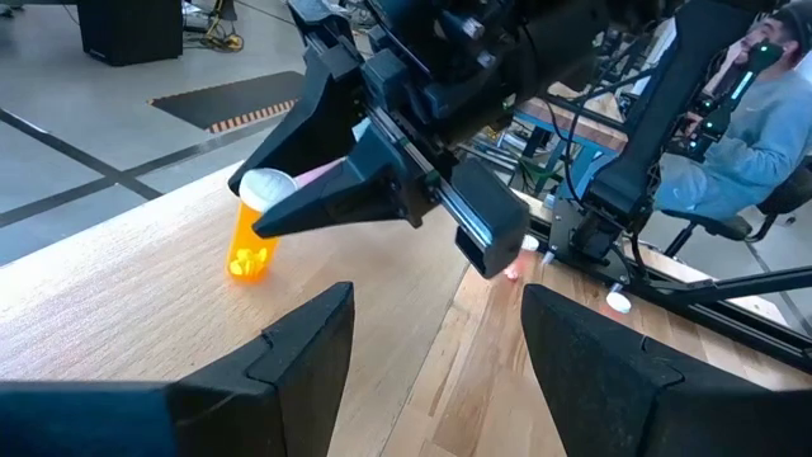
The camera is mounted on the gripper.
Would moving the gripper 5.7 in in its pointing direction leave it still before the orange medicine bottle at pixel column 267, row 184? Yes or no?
No
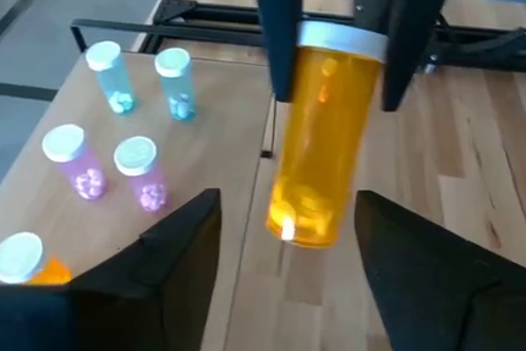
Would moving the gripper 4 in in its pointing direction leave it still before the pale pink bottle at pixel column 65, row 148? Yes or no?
Yes
